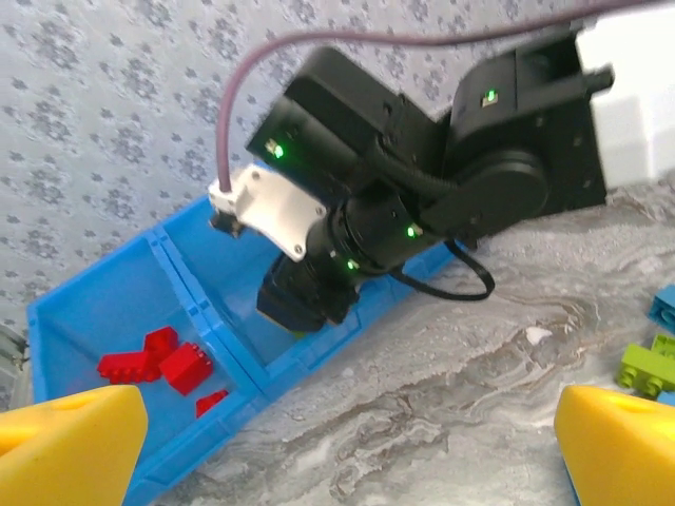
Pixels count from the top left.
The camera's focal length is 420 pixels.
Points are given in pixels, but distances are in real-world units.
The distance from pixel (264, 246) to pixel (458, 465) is 14.1 in.
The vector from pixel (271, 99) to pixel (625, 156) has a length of 20.1 in.
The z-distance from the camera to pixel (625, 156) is 6.5 in.
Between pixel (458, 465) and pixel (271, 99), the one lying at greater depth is pixel (271, 99).
